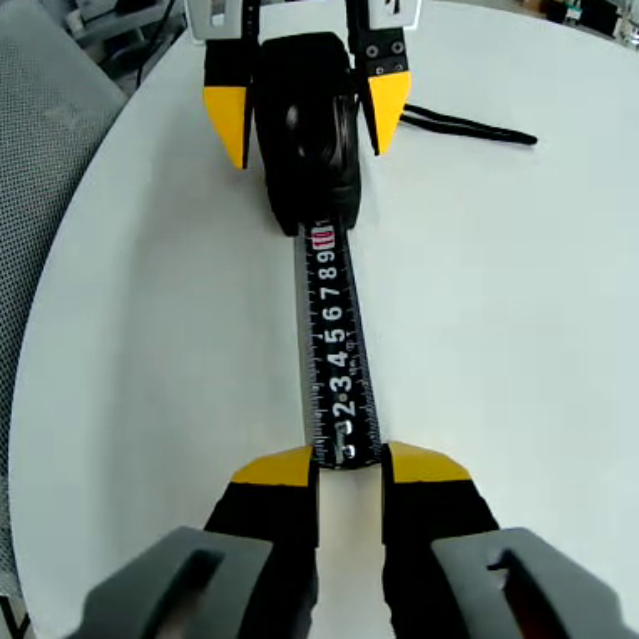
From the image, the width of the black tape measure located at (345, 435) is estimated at 0.022 m.
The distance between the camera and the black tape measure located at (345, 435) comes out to 0.116 m.
